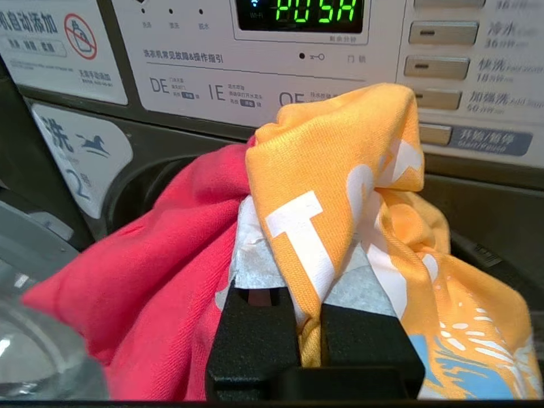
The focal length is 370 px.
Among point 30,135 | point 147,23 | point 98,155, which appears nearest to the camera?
point 147,23

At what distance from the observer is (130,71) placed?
0.263 metres

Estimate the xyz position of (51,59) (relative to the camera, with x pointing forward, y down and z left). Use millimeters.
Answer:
(298, -120, 183)

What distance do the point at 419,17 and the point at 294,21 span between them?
6.0cm

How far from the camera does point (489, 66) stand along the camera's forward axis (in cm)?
16.6

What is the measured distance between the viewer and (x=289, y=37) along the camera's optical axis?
195 millimetres

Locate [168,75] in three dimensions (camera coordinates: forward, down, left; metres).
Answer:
(0.247, -0.087, 0.070)

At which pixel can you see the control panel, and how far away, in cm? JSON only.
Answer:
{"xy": [349, 56], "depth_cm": 18.7}

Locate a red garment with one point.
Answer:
(152, 267)

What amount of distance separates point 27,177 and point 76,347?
9.58 inches

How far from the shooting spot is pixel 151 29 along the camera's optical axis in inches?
9.16

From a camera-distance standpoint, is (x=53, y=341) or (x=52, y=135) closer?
(x=52, y=135)

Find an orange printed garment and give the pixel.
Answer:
(344, 169)

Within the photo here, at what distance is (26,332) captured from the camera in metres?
0.457

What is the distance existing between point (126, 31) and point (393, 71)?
0.574 feet

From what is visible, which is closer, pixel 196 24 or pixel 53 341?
pixel 196 24

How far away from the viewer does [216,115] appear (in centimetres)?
24.9

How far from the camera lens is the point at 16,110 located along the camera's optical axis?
44.1 cm

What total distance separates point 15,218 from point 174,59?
0.929ft

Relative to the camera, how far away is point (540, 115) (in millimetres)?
170
